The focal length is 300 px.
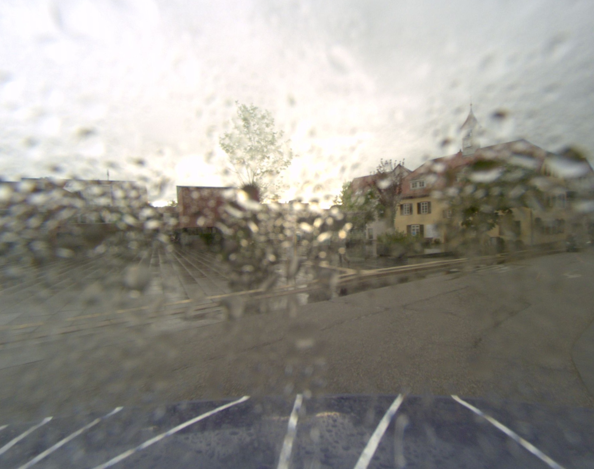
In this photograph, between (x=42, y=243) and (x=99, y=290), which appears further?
(x=42, y=243)

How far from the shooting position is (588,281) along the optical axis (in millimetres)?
10803

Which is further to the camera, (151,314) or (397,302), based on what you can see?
(397,302)

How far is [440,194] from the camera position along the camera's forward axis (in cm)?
3780

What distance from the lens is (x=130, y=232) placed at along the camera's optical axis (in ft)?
182

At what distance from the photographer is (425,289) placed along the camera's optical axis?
10227mm

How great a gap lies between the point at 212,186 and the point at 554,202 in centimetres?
5640

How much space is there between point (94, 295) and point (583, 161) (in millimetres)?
83818

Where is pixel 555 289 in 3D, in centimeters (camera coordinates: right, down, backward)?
(837, 178, -961)

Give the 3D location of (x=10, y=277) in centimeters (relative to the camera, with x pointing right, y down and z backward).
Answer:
(-1224, 187, -1299)

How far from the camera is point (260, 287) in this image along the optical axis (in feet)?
33.4

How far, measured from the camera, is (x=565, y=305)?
7.27 m

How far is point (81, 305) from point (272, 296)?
16.5 feet

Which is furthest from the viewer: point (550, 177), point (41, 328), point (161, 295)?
point (550, 177)

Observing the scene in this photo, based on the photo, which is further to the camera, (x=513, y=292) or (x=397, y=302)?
(x=513, y=292)

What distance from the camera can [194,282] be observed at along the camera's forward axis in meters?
11.3

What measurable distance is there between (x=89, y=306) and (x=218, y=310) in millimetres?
3466

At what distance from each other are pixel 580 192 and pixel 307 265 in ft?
238

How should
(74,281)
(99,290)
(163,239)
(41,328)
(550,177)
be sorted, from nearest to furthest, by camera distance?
1. (41,328)
2. (99,290)
3. (74,281)
4. (550,177)
5. (163,239)

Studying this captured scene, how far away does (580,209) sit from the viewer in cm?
6051

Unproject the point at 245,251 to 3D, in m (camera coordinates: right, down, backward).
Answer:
(-2.19, 0.75, -12.90)

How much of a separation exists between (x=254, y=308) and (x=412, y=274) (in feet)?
29.1

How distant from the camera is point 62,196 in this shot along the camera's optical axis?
162 feet
